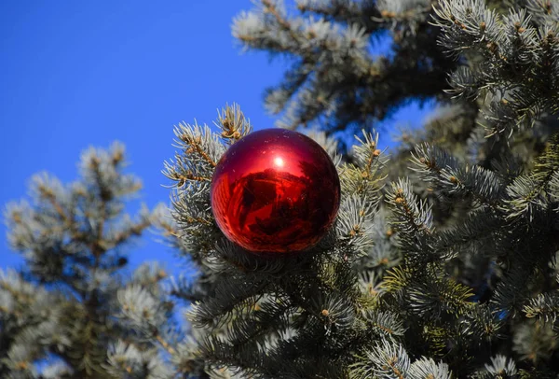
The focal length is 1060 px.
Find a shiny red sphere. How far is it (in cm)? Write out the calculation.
Position in the image: (275, 191)
Opposite edges: (211, 200), (339, 183)
Apparent span = sqrt((339 - 211)^2 + (200 - 183)^2) = 129 px
Physical span: about 14.0 cm
Depth = focal length * physical span / apparent span = 1060 * 14.0 / 129 = 115.0 cm
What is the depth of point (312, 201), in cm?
115.1
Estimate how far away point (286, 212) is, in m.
1.143
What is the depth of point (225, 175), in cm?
115.1
